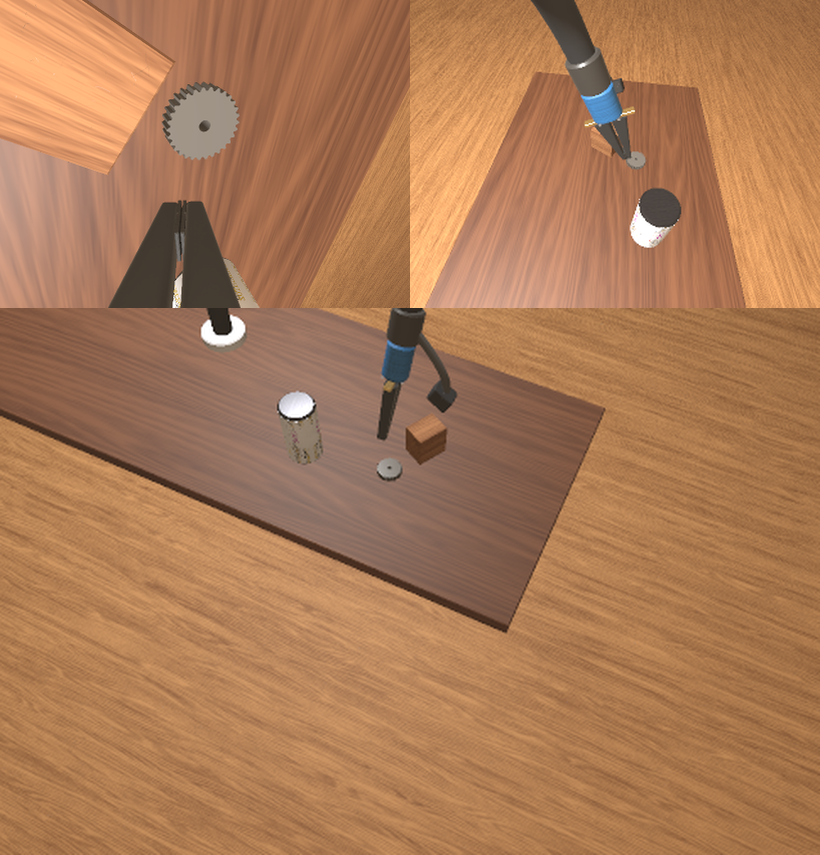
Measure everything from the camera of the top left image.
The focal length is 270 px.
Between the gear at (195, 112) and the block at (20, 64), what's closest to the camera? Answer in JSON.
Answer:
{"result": "block"}
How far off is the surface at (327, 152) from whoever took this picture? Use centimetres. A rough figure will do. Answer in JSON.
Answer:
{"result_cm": 23}
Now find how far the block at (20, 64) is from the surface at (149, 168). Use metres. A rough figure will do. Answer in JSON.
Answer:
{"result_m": 0.11}
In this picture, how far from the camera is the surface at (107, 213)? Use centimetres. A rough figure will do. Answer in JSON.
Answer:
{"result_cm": 17}
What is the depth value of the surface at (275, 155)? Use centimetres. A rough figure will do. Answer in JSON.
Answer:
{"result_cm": 21}
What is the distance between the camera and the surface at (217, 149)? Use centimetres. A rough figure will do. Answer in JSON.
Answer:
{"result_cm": 17}
